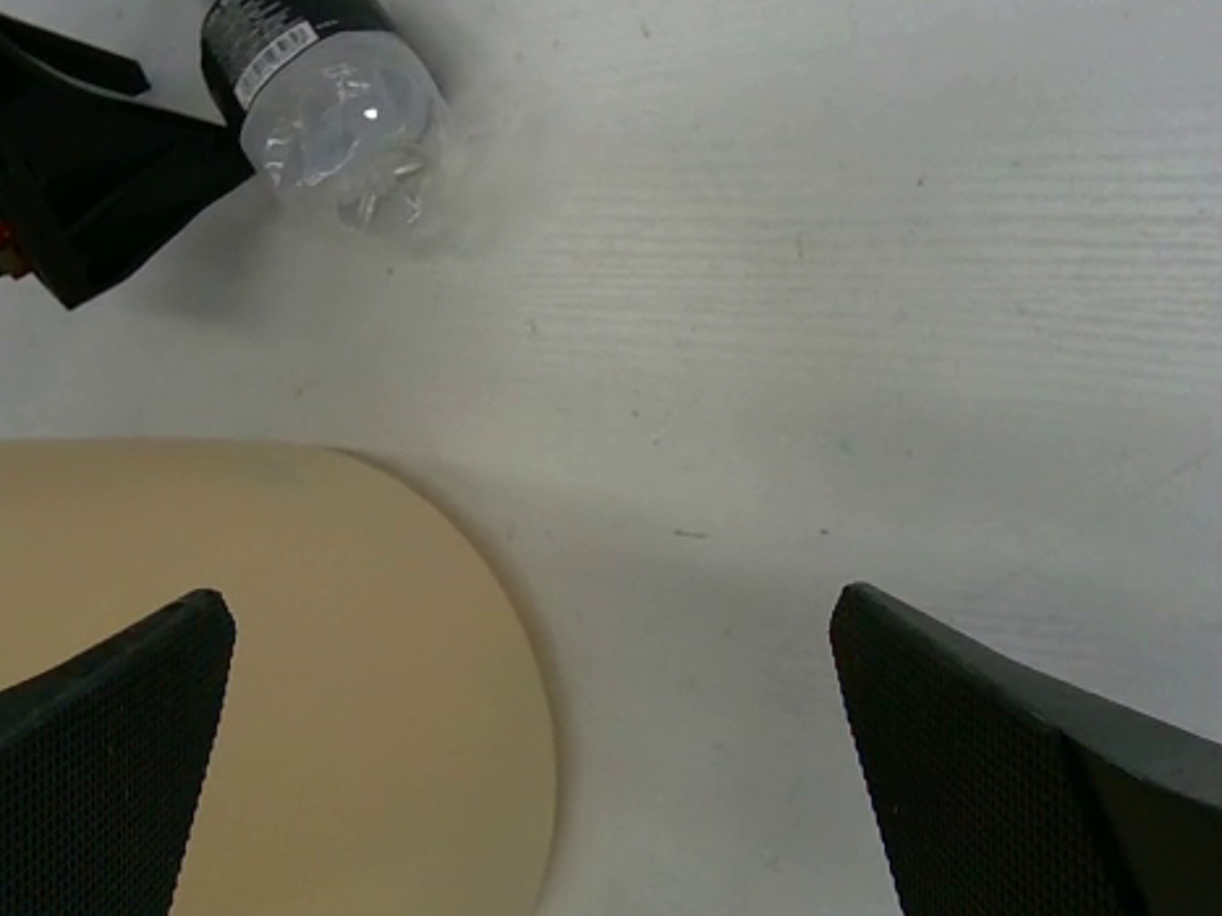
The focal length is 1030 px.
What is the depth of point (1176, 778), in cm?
7.6
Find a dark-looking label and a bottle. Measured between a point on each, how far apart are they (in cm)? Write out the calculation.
Dark-looking label: at (296, 1), depth: about 29.3 cm
Bottle: at (338, 105), depth: about 29.1 cm
Offset across the image: about 3.3 cm
Depth offset = 29.3 - 29.1 = 0.2 cm
Straight-line distance = sqrt(offset across the image^2 + depth offset^2) = sqrt(3.3^2 + 0.2^2) = 3.3 cm
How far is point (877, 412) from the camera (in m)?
0.271
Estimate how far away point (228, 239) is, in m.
0.391
